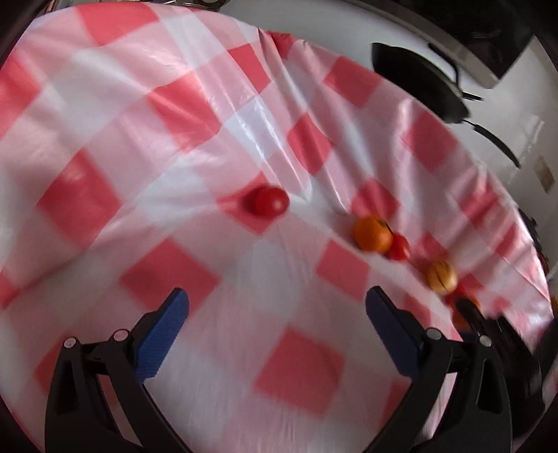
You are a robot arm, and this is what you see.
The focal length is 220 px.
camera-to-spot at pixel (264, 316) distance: 14.4 cm
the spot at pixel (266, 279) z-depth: 16.5 cm
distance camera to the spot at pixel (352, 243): 23.6 cm
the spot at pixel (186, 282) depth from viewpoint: 13.9 cm
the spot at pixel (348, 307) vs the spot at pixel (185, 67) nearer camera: The spot at pixel (185, 67)
